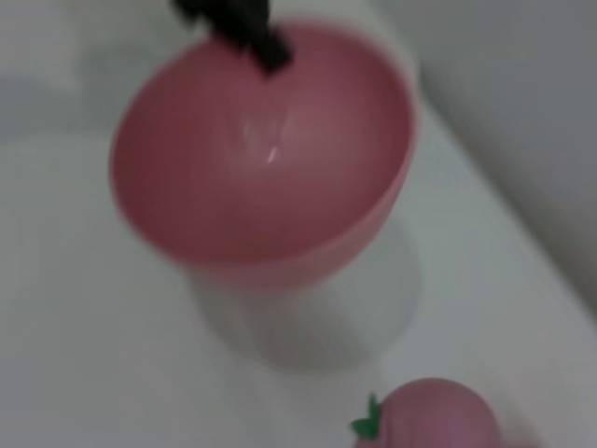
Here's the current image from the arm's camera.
How far is the surface at (3, 47) from me, looking through this camera?
1) 42 cm
2) 126 cm
3) 73 cm
1
Need depth of the surface at (578, 246) from the camera.
1) 29 cm
2) 41 cm
3) 58 cm
4) 21 cm
2
Which is closest to the camera between the surface at (550, 427) and the surface at (409, 41)?
1) the surface at (550, 427)
2) the surface at (409, 41)
1
Give me the depth of the surface at (539, 305).
1) 14 cm
2) 38 cm
3) 23 cm
2
Camera distance of the surface at (552, 174)?
1) 27 cm
2) 43 cm
2
how far away is the surface at (186, 429) from the camera in this shot
1) 316 cm
2) 144 cm
3) 30 cm
4) 66 cm
3
